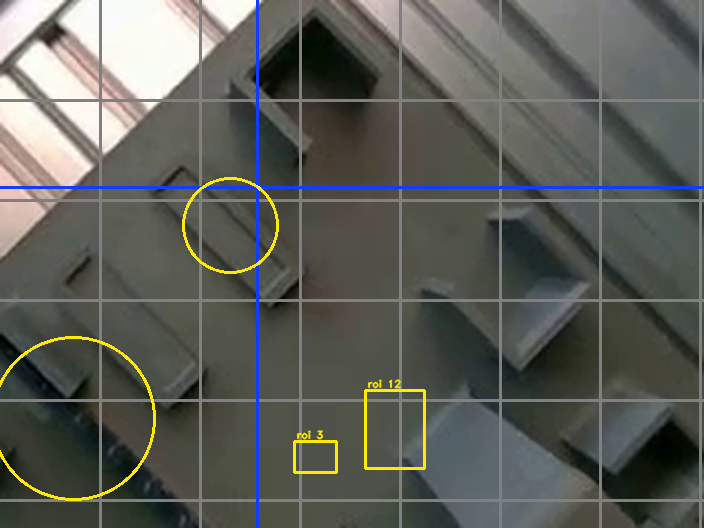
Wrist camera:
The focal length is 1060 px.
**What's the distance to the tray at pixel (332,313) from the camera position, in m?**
0.363 metres.

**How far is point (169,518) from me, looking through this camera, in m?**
0.358 metres.

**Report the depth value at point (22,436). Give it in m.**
0.353 metres.

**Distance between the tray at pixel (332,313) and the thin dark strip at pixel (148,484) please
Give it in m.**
0.084 metres.

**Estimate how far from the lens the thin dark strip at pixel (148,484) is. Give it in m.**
0.356 metres.

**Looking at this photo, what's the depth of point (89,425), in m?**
0.351 metres.

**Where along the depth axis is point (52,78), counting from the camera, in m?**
0.357 metres.

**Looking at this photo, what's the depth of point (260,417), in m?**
0.362 metres.

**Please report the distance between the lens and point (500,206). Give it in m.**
0.369 metres.

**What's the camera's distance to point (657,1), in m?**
0.379 metres.

